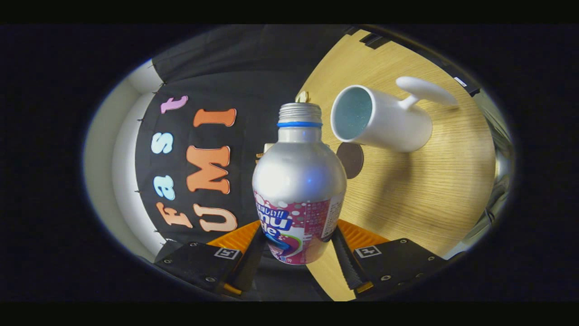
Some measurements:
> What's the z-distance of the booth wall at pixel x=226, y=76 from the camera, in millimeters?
Maybe 608mm.
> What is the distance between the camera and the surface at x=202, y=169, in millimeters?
The depth is 666mm.
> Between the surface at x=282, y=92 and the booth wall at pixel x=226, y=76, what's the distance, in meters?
Just about 0.344m.
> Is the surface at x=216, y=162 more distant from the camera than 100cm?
No
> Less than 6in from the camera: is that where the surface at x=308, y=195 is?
Yes
